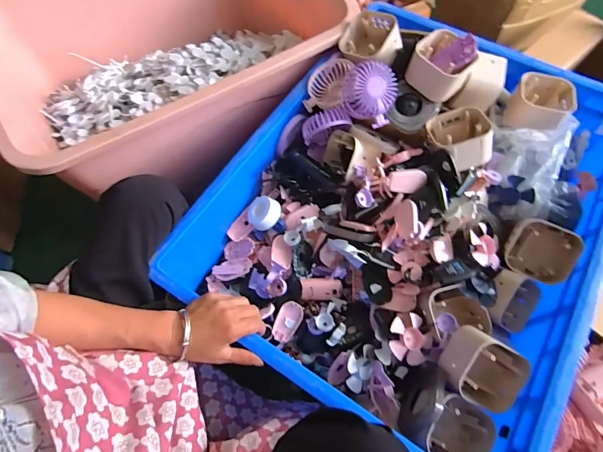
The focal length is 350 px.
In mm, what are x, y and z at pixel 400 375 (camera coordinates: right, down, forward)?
(150, 227, 530)

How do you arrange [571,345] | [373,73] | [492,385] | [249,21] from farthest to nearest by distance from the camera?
[249,21] > [373,73] > [492,385] > [571,345]

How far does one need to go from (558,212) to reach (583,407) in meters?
0.333

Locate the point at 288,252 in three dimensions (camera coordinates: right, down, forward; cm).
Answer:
(-2.4, 4.8, 62.9)

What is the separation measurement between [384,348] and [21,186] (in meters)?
0.931

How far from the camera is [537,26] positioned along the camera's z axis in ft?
3.526

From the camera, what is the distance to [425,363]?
20.67 inches

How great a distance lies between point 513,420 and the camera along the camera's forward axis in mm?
445

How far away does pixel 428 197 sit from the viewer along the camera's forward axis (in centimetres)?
57.9

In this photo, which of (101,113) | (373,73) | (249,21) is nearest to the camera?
(373,73)

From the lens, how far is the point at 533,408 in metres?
0.432

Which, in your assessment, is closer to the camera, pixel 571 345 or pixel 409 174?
pixel 571 345

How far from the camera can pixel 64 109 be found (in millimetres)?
765

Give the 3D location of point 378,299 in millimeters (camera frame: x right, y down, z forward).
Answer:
(125, 120, 568)

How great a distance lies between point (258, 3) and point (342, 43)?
400mm

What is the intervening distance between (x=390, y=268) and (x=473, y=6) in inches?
36.85

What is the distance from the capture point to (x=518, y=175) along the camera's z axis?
0.597 m

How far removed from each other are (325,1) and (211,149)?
0.400 m

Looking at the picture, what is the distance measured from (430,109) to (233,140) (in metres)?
0.384

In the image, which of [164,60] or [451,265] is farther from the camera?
[164,60]

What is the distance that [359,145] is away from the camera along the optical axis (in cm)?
58.9

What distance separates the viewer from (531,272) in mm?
569

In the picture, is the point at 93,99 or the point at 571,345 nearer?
the point at 571,345
